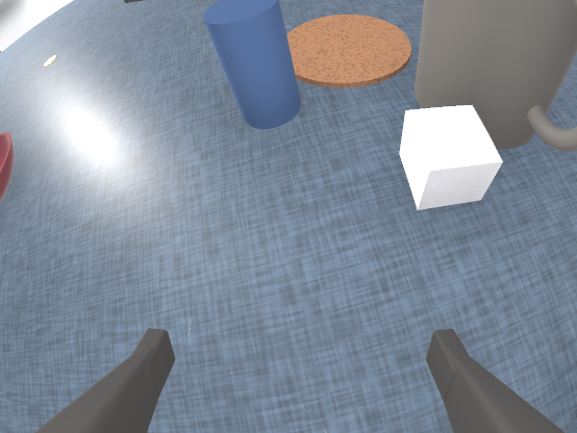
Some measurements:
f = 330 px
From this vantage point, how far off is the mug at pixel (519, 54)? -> about 9.6 cm
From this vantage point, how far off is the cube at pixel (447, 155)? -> about 11.2 cm
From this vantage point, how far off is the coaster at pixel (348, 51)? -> about 19.7 cm
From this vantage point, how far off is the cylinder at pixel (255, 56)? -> about 13.7 cm
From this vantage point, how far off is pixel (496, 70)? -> about 10.8 cm
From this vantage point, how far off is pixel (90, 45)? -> about 31.9 cm
